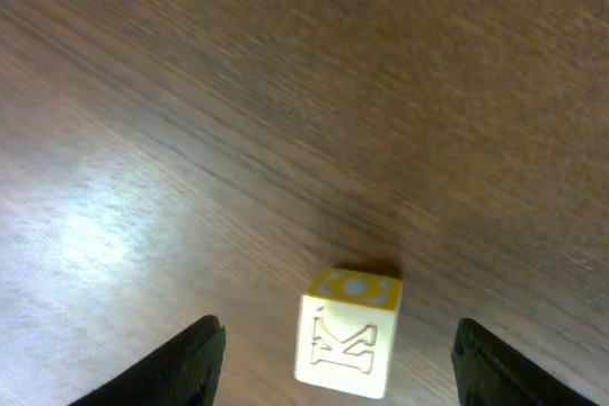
- Looking at the image, how far left or right of the fingertips is the pale block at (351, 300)? Answer in a sentence.
- The left/right gap between the gripper fingers and the pale block measures 0.005 meters right.
- What is the remaining forward travel for the fingers to reach the pale block? Answer in a sentence.
- The fingertips would come level with the pale block after a forward move of 0.020 meters.
